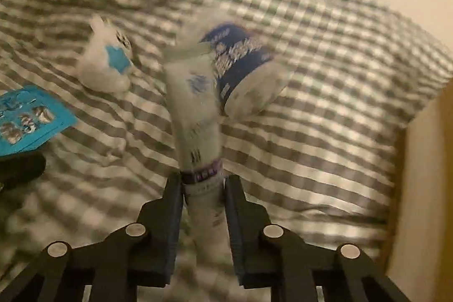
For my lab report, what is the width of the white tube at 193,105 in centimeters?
1.8
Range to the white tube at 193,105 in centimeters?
8.8
